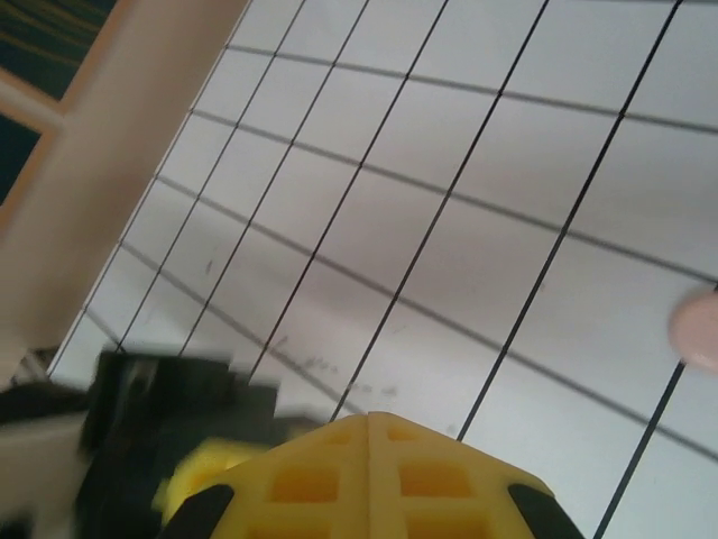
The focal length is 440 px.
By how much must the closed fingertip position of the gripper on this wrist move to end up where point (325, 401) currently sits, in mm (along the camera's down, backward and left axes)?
(76, -291, 30)

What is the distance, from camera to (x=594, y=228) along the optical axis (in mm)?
322

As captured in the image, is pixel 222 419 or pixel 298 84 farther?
pixel 298 84

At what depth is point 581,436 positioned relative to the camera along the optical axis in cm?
29.0

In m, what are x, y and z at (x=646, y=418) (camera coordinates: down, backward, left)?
(0.091, -0.277, -0.182)

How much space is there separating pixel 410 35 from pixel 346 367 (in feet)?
1.115

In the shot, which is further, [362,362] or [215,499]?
[362,362]

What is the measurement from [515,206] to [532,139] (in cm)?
5.9

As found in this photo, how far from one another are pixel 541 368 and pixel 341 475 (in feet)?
0.922

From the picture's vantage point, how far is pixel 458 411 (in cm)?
33.1

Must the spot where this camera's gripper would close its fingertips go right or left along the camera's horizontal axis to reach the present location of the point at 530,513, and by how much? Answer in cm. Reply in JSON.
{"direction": "right", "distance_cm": 2.0}

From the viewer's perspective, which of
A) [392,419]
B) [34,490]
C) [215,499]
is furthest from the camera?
[34,490]

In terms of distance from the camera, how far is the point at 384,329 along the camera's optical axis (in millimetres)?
377

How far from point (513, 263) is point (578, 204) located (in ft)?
0.210

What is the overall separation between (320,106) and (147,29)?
0.952ft

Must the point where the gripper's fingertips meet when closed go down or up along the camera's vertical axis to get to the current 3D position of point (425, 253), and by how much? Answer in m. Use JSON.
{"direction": "up", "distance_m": 0.052}

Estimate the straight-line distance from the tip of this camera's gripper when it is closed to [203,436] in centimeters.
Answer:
5.3

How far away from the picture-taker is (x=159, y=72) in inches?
23.97

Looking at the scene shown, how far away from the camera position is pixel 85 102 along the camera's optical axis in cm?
55.9

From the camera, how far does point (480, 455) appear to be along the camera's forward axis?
71 millimetres

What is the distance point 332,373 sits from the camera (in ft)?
1.276

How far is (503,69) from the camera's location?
15.43 inches

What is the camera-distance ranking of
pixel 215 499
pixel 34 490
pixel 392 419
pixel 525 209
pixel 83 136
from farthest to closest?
pixel 83 136, pixel 525 209, pixel 34 490, pixel 392 419, pixel 215 499

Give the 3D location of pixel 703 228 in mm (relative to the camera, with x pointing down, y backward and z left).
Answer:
(-30, -290, -228)

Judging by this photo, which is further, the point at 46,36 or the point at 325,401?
the point at 46,36

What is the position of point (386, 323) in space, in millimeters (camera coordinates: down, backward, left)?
(42, -378, -24)
